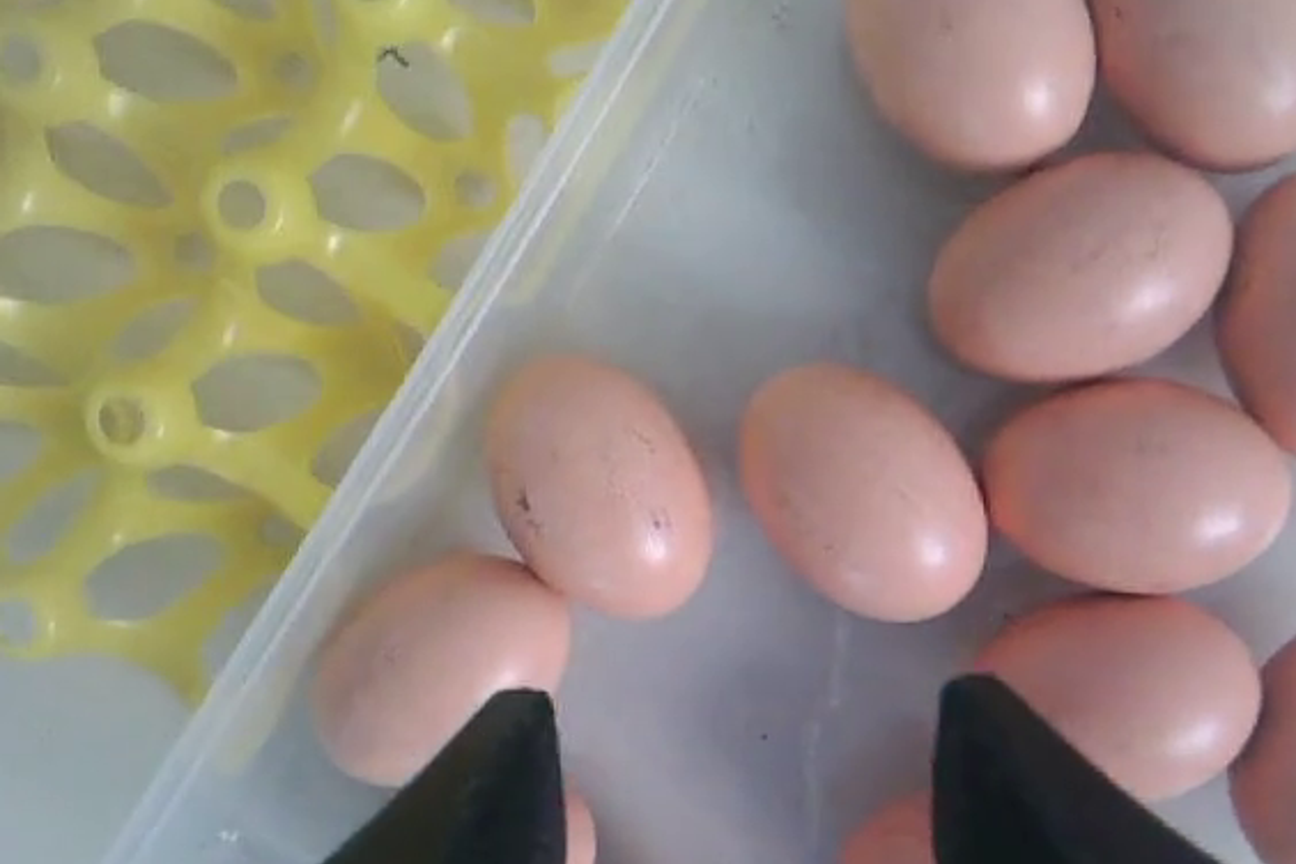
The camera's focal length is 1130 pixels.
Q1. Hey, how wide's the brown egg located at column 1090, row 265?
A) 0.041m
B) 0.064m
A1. A) 0.041m

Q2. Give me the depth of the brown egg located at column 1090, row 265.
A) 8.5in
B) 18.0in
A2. A) 8.5in

